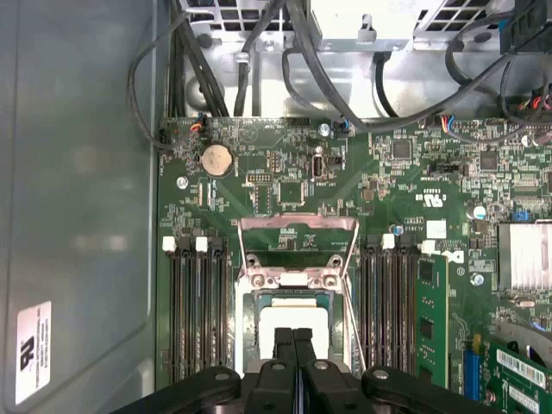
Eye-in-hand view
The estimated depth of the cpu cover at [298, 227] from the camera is 22.6 cm.
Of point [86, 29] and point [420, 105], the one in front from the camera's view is point [86, 29].
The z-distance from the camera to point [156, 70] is 22.6 cm.
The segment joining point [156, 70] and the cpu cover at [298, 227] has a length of 14.1 cm.
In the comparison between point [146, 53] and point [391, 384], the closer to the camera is point [391, 384].
